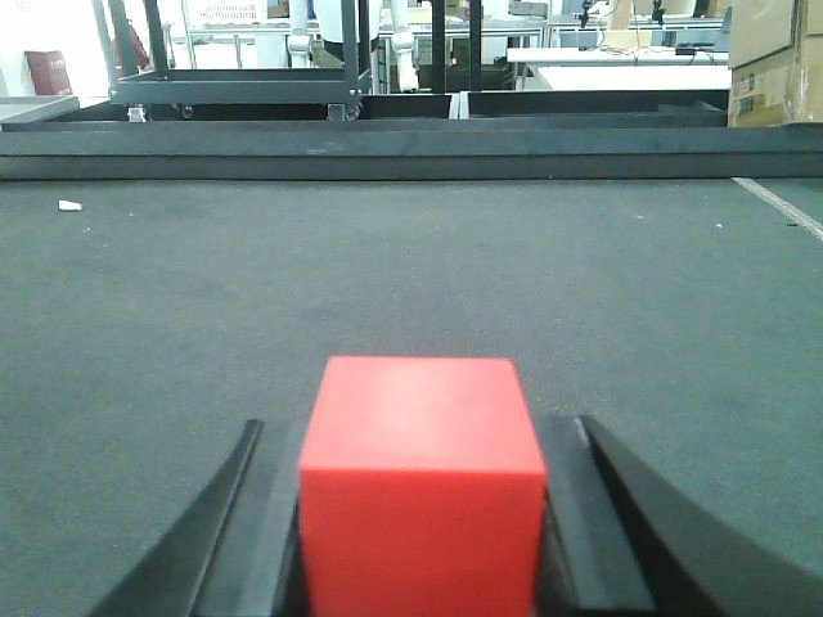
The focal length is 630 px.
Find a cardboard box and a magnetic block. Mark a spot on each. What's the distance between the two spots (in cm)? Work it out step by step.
Cardboard box: at (770, 57), depth ~ 98.6 cm
Magnetic block: at (419, 477), depth ~ 8.3 cm
Offset in the image plane ~ 67.1 cm
Depth offset = 98.6 - 8.3 = 90.3 cm
Distance = sqrt(offset in the image plane**2 + depth offset**2) = sqrt(67.1**2 + 90.3**2) = 112.5 cm
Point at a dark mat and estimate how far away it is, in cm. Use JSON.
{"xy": [412, 283], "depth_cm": 68.8}
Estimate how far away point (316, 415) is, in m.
0.10
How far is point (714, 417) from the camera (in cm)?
47.1
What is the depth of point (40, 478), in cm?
42.5
